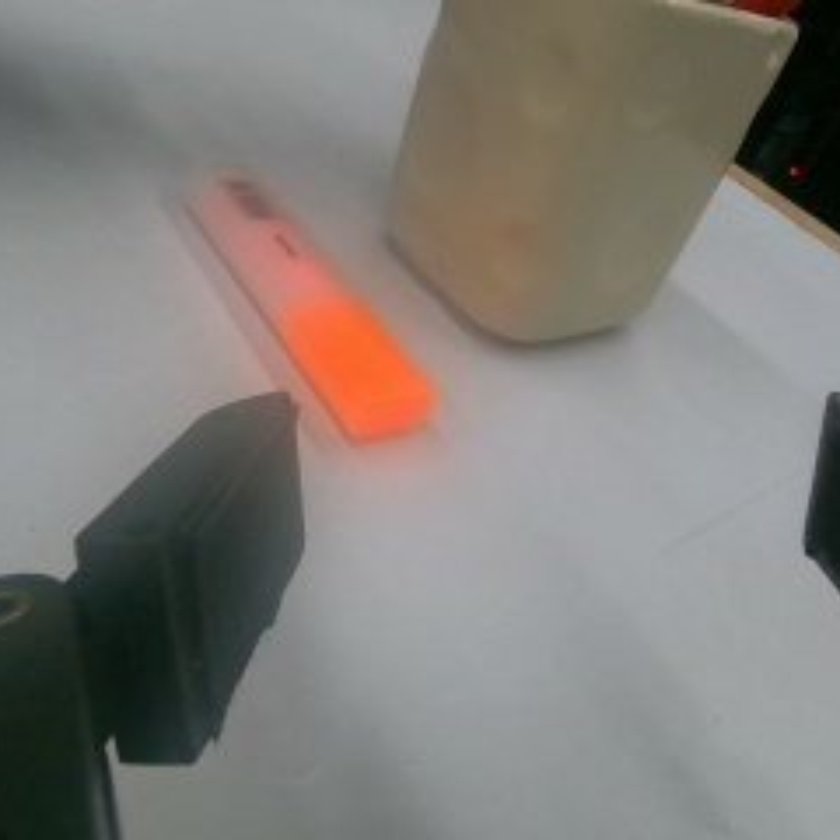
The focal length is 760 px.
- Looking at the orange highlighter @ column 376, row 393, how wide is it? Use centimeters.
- 2.1 cm
